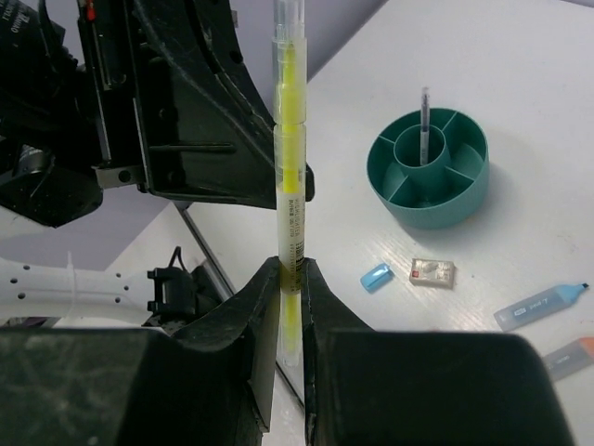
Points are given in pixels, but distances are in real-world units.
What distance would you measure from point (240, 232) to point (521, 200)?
0.454 meters

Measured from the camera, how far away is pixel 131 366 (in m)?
0.032

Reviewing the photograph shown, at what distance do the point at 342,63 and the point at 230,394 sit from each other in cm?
76.1

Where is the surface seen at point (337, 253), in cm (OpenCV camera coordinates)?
(5.0, 5.1, 56.7)

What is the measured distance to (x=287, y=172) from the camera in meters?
0.114

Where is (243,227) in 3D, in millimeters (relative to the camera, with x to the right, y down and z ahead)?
(-114, 13, 679)

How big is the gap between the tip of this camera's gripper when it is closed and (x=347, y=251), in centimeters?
41.8

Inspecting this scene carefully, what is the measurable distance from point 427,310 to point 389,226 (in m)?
0.134

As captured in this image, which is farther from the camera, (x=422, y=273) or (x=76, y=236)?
(x=76, y=236)

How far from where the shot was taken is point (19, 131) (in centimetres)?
17.4

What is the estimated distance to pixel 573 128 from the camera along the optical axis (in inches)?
18.77

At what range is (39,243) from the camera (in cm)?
68.8

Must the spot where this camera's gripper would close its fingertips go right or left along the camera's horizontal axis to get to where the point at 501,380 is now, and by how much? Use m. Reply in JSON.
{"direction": "right", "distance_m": 0.023}

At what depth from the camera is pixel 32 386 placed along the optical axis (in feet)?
0.103

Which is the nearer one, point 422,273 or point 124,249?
point 422,273

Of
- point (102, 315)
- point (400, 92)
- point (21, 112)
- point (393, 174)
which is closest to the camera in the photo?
point (21, 112)

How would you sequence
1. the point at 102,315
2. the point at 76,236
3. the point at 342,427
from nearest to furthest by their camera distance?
1. the point at 342,427
2. the point at 102,315
3. the point at 76,236

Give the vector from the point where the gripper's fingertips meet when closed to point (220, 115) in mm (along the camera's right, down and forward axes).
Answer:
(-29, -62, 0)

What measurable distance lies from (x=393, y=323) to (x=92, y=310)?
386mm

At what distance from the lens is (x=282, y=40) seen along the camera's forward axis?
0.092 metres

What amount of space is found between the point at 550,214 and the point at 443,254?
138 mm

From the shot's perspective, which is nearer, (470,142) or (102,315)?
(102,315)

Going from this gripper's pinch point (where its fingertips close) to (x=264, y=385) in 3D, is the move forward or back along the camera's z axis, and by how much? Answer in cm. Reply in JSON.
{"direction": "back", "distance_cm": 7.1}

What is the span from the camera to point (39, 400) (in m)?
0.031

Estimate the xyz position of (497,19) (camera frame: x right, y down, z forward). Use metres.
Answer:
(0.321, -0.333, 0.599)

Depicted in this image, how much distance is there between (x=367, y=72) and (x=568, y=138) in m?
0.358

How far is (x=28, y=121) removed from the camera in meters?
0.170
